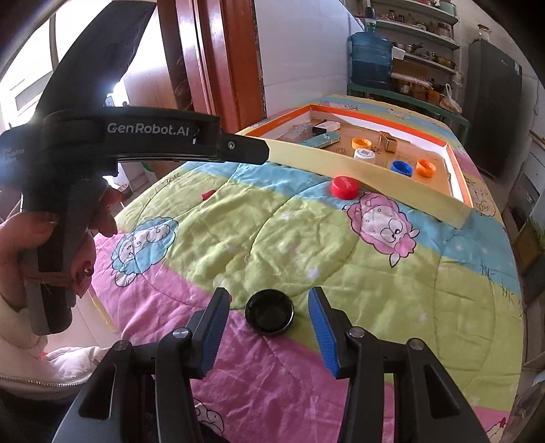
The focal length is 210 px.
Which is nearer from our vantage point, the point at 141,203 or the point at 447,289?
the point at 447,289

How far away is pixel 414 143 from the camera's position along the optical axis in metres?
0.301

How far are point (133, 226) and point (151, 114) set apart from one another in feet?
0.621

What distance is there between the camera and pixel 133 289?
0.150 m

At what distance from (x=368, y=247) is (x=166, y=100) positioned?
0.606 meters

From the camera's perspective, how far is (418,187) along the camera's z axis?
0.171 m

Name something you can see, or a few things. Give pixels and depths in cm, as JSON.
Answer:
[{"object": "red cap", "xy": [344, 187], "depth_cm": 20.0}, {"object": "quilted desk", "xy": [306, 252], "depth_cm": 16.4}, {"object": "black cap", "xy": [269, 313], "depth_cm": 12.7}, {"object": "cardboard tray", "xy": [374, 173], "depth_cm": 19.3}]

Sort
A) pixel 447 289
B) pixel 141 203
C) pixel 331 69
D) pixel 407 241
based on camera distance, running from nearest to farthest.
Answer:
pixel 447 289, pixel 407 241, pixel 141 203, pixel 331 69

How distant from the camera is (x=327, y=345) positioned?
79 millimetres

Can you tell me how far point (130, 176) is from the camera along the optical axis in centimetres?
123.1

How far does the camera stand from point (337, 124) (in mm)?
334

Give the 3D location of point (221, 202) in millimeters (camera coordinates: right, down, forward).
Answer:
(-53, -38, 216)

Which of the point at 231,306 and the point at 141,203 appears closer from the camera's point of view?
the point at 231,306

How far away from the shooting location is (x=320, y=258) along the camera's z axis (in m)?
0.159

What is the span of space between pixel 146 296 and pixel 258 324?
97 millimetres

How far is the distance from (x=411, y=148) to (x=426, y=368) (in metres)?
0.374

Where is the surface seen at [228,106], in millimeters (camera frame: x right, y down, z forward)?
(-88, -273, 366)

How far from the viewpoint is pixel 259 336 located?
123 millimetres
